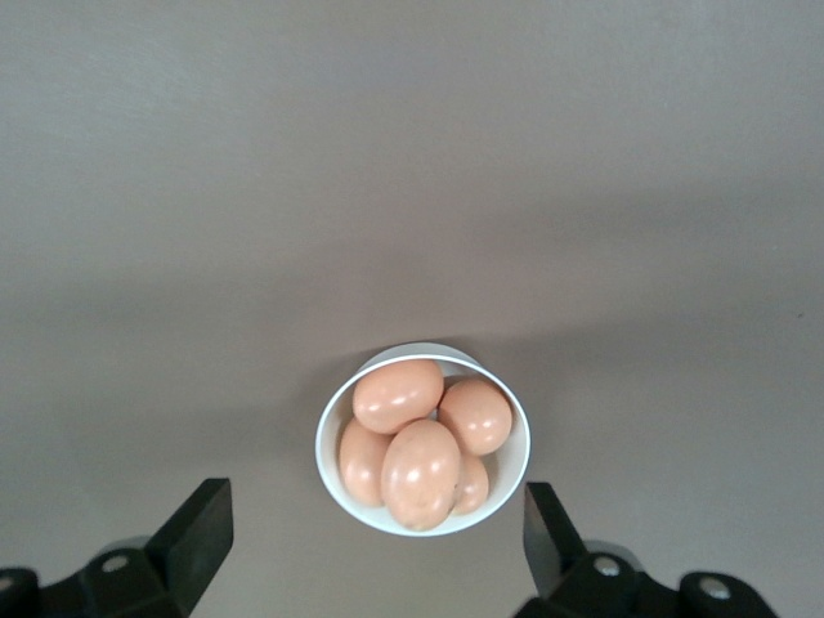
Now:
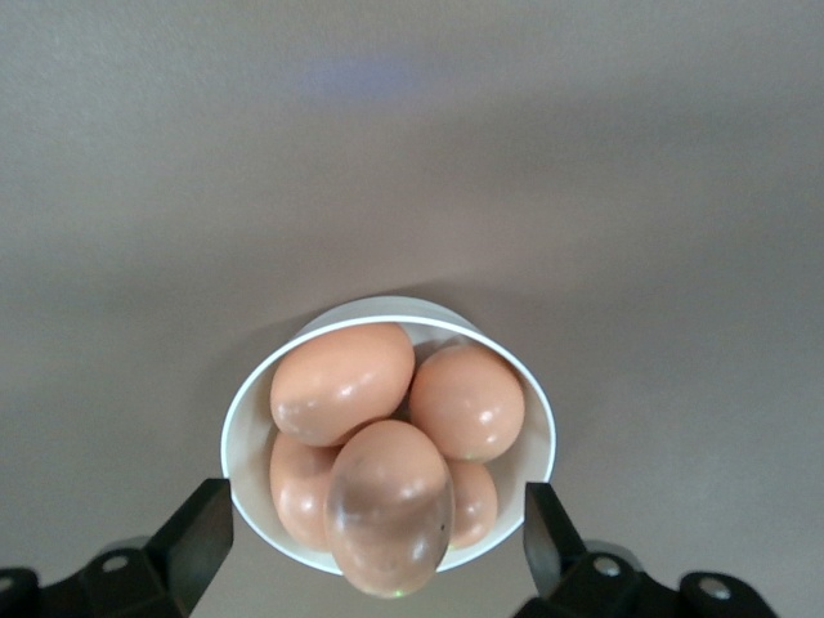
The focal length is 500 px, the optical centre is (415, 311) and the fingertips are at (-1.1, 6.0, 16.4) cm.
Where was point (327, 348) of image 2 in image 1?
[390, 372]
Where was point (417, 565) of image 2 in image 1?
[434, 515]
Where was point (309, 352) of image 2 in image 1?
[379, 374]
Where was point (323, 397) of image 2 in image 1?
[387, 402]
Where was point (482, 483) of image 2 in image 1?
[479, 470]
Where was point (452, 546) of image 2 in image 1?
[455, 512]
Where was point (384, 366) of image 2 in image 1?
[425, 386]
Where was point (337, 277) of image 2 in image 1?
[396, 327]
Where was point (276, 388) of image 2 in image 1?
[357, 394]
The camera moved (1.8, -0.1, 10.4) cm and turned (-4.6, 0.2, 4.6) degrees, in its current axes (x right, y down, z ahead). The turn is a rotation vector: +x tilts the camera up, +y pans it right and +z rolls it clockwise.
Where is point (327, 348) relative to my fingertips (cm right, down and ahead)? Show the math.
Match in image 1: (390, 372)
Lens distortion: small
Corrected for the turn = (390, 372) rotated by (4.6, -0.2, -4.6) degrees = (392, 333)
Parallax in x = 392 - 327 = 65 px
Pixels from centre = 392 - 415 = -23 px
Depth = (focal length * move right - pixels from centre * move ahead) / parallax = (500 * 1.8 - (-23) * 10.4) / 65 = (900 - (-239.2)) / 65 = 1139.2 / 65 = 17.5 cm
Right of the camera = (x - centre x) * depth / focal length = (327 - 415) * 17.5 / 500 = -3.1 cm
Down from the camera = (y - centre y) * depth / focal length = (348 - 311) * 17.5 / 500 = 1.3 cm
Offset = (right, down, depth) - fingertips = (-3.1, 1.3, 17.5) - (-1.1, 6.0, 16.4) = (-2.0, -4.7, 1.1) cm
Would closing now pinch that exact spot? no
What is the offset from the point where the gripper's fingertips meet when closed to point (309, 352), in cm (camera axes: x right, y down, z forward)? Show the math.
Match in image 1: (379, 374)
Lens distortion: small
Corrected for the turn = (379, 374) rotated by (4.6, -0.2, -4.6) degrees = (381, 336)
Parallax in x = 381 - 309 = 72 px
Pixels from centre = 381 - 415 = -34 px
Depth = (focal length * move right - pixels from centre * move ahead) / parallax = (500 * 1.8 - (-34) * 10.4) / 72 = (900 - (-353.6)) / 72 = 1253.6 / 72 = 17.4 cm
Right of the camera = (x - centre x) * depth / focal length = (309 - 415) * 17.4 / 500 = -3.7 cm
Down from the camera = (y - centre y) * depth / focal length = (352 - 311) * 17.4 / 500 = 1.4 cm
Offset = (right, down, depth) - fingertips = (-3.7, 1.4, 17.4) - (-1.1, 6.0, 16.4) = (-2.6, -4.6, 1.0) cm
Would closing now pinch that exact spot? no
